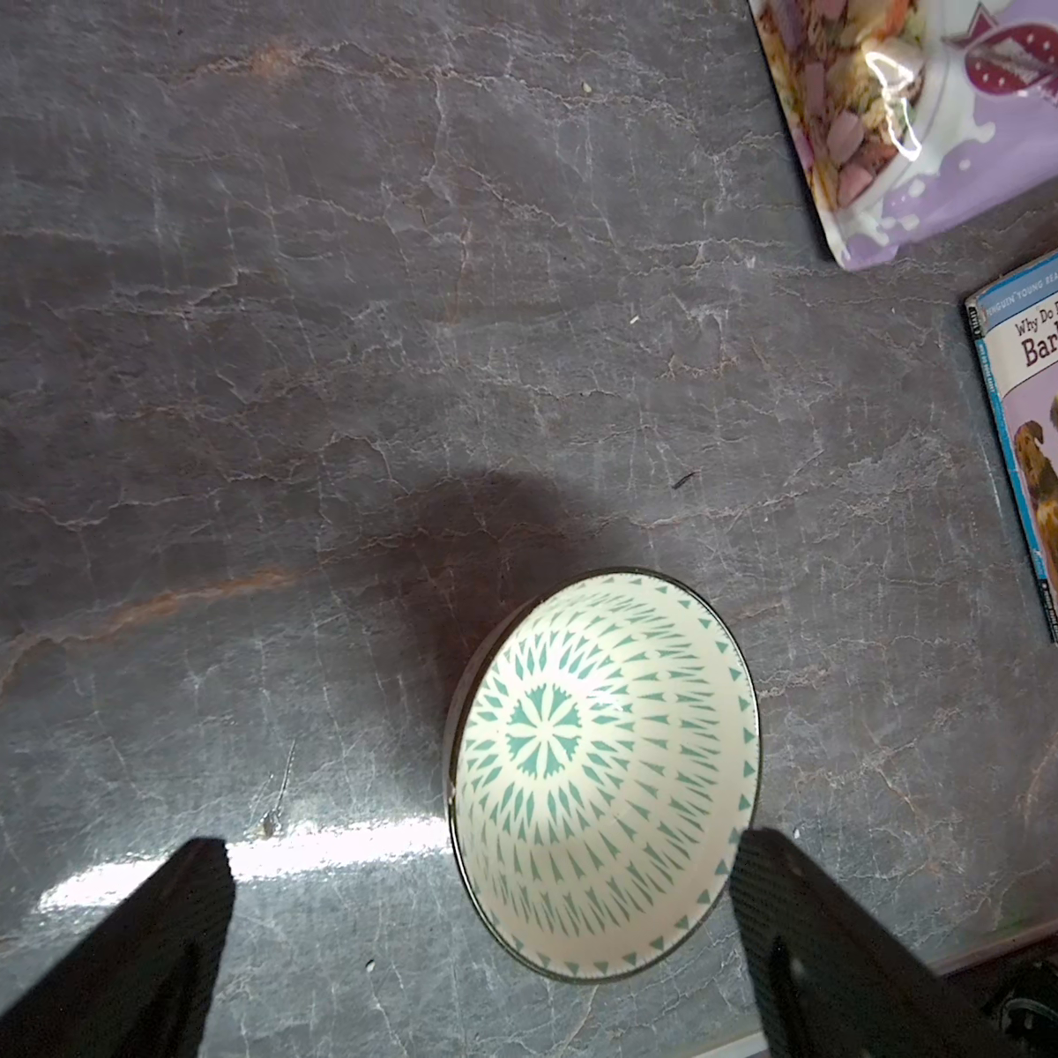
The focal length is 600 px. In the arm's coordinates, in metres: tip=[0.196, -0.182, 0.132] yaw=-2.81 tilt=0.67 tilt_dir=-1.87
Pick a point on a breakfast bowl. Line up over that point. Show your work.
Breakfast bowl: at (603, 778)
Where the gripper would land: (331, 701)
Offset right in the image: about 0.102 m
Offset up in the image: about -0.034 m
Image right, in the arm's axes = (cos(yaw), sin(yaw)) = (cos(-2.81), sin(-2.81)) = (-0.946, -0.326)
Image up, in the arm's axes = (-sin(yaw), cos(yaw)) = (0.326, -0.946)
Move = offset right * image right + offset up * image up = 0.102 * (-0.946, -0.326) + (-0.034) * (0.326, -0.946) = (-0.108, -0.001) m
Target = tip + move = (0.196, -0.182) + (-0.108, -0.001) = (0.088, -0.183) m
Length of the move = sqrt((-0.108)^2 + (-0.001)^2) = 0.108 m
Lined up already (within 0.02 m)? 0.108 >= 0.02, so no
